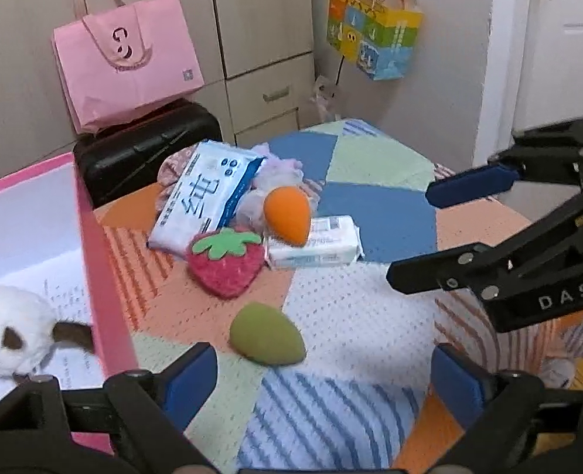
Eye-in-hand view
how far away is the point at (154,246) from the point at (580,78)
(a) 259.3 centimeters
(b) 527.8 centimeters
(c) 127.4 centimeters
(c) 127.4 centimeters
Is the point at (389,65) nearer than 70 centimeters to the camera or not?
(a) Yes
(b) No
(b) No
Is it the case that the point at (580,78) lies farther from the camera than the point at (524,302)?
(a) Yes
(b) No
(a) Yes
Along the viewing direction, how far away is the point at (350,138)?
(a) 56.9 centimeters
(b) 91.9 centimeters
(a) 56.9 centimeters
